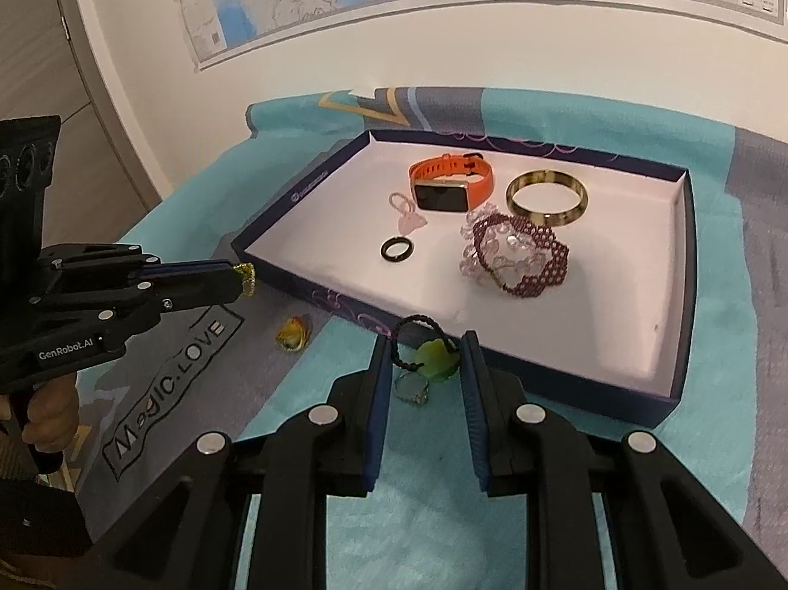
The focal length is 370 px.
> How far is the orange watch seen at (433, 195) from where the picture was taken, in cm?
Somewhere near 27.2 centimeters.
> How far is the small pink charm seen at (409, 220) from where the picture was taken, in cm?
Somewhere near 27.5 centimeters.
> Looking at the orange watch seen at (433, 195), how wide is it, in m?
I'd estimate 0.063 meters.
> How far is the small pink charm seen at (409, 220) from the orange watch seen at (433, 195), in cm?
2.5 centimeters
